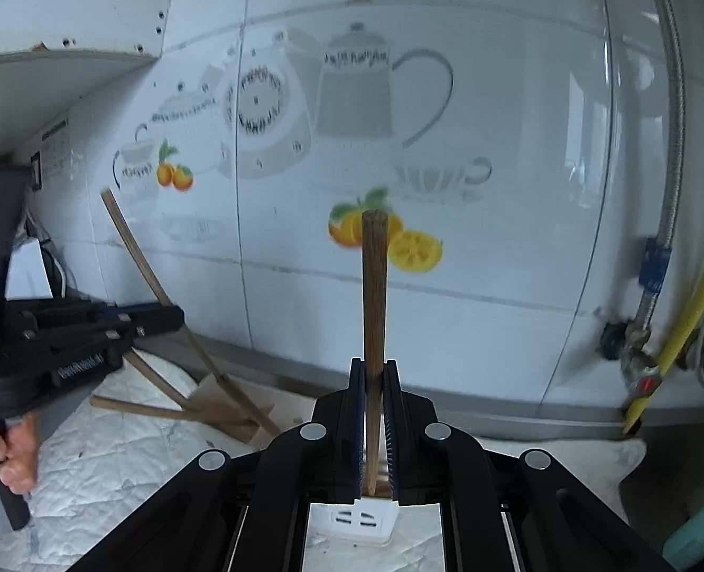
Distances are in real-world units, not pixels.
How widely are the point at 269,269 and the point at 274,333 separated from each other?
75mm

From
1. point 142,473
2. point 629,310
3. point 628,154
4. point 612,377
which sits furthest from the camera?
point 142,473

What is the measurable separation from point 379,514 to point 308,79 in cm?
36.7

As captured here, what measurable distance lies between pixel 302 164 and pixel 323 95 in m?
0.06

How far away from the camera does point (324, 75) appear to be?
231mm

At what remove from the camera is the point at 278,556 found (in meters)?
0.04

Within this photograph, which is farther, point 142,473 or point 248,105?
point 142,473

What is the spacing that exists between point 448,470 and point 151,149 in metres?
0.41

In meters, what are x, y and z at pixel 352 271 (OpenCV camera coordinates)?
(0.001, -0.013, 0.293)

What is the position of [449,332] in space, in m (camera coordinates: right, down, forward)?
(0.089, 0.043, 0.287)

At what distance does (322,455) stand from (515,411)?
284 mm

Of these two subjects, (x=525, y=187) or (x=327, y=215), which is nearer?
(x=525, y=187)

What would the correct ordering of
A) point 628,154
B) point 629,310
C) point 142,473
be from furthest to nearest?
point 142,473, point 629,310, point 628,154

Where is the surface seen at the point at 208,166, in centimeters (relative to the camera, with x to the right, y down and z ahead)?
(-14.8, -12.2, 29.6)

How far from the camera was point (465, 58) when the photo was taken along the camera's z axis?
7.62 inches

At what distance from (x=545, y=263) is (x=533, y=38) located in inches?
7.43

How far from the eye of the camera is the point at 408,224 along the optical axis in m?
0.26

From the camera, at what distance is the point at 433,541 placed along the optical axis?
24.8cm

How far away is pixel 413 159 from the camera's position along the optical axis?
23.9 centimetres

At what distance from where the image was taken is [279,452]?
6.8cm

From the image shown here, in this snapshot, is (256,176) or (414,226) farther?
(256,176)

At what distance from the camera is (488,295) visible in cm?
26.2

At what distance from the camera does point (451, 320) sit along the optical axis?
0.28m
